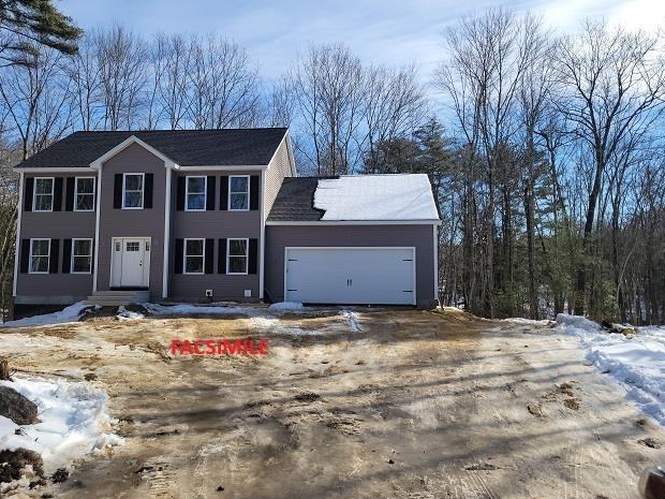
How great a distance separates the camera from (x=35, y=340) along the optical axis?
10.3 meters

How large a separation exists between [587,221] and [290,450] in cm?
2486

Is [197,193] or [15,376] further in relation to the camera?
[197,193]

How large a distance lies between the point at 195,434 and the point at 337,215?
1427cm

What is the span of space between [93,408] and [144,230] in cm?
1380

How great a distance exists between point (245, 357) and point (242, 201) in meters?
10.7

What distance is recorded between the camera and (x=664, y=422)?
5629mm

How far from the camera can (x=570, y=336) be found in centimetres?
1127

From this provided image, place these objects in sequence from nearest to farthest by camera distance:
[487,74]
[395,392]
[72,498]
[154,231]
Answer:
[72,498], [395,392], [154,231], [487,74]

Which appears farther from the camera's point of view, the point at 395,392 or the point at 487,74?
the point at 487,74

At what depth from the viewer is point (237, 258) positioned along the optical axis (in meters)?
18.9

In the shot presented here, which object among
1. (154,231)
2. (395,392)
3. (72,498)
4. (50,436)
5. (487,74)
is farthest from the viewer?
(487,74)

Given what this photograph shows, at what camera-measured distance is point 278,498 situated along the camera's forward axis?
12.7 feet

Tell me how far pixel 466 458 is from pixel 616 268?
89.1 ft

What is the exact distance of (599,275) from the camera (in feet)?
83.1

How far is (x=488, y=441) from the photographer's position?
5.14m

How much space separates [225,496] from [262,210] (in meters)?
15.4

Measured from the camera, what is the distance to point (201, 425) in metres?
5.53

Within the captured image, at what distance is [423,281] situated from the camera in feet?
60.4

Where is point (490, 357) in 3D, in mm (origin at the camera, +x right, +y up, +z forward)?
(2786, -1906, 9189)

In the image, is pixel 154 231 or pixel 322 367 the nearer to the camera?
pixel 322 367

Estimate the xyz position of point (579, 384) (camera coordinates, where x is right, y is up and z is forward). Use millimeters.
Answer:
(3438, -1878, 7251)

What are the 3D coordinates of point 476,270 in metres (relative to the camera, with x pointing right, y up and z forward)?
(8.27, -1.23, 29.89)
